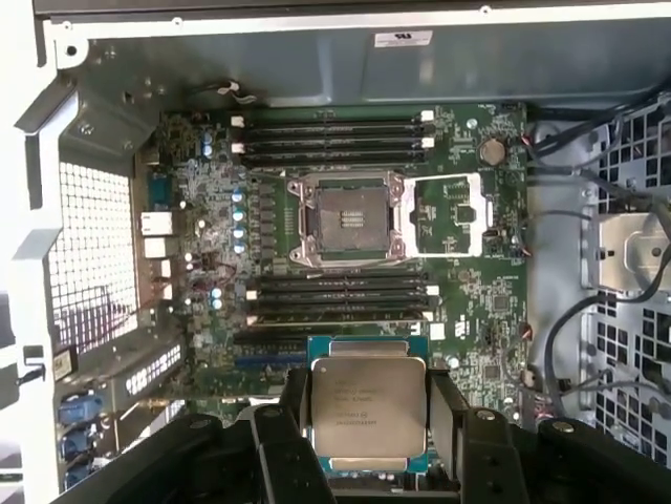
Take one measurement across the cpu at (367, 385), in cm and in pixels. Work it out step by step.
Actual span ~ 4.9 cm
Edges: (367, 338), (369, 470)
Span in pixels = sqrt((369 - 367)**2 + (470 - 338)**2) = 132 px
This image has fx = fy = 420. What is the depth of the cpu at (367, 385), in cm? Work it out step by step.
Distance = focal length * actual span / span in pixels = 420 * 4.9 / 132 = 15.6 cm
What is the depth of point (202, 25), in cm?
18.5
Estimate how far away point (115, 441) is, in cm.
24.1
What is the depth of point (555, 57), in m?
0.245
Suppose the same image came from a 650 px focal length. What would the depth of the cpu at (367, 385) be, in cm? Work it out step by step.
Distance = focal length * actual span / span in pixels = 650 * 4.9 / 132 = 24.1 cm
